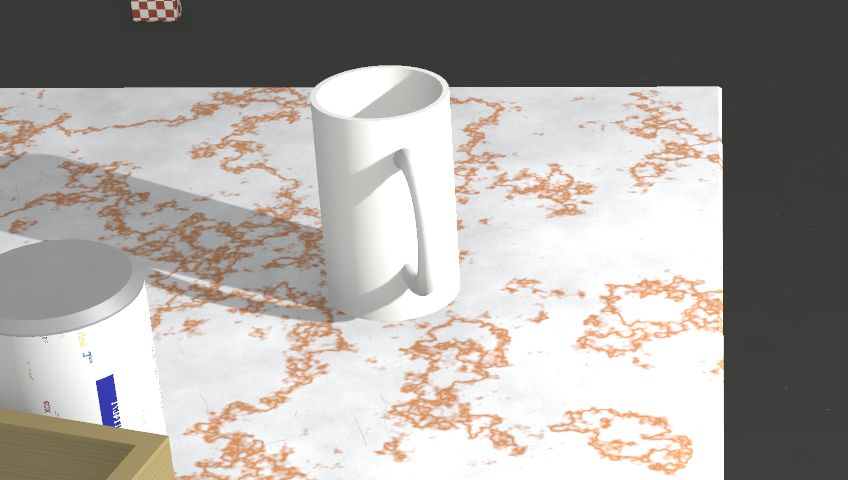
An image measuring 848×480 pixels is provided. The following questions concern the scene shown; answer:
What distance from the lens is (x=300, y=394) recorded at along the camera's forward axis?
2.949 ft

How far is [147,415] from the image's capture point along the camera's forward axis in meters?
0.790

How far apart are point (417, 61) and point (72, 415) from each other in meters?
2.129

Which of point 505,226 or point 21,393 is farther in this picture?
point 505,226

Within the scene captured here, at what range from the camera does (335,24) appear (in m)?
3.015

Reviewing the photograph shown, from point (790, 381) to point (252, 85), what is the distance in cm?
106.5

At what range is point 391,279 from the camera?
0.943 m

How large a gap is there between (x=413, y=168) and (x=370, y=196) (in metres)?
0.037

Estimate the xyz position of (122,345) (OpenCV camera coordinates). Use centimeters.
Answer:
(-11.7, 4.1, 76.7)

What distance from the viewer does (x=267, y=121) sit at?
1.173 metres

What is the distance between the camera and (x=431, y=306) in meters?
0.956

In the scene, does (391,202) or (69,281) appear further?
(391,202)

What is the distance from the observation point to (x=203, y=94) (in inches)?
47.81

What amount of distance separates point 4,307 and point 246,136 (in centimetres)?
40.9

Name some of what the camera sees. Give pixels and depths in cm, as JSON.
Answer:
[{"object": "mug", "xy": [386, 191], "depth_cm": 92.1}]

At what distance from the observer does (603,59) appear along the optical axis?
9.290 ft

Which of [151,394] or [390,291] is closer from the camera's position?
[151,394]

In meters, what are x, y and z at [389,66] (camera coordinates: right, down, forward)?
(-0.017, -0.084, 0.961)
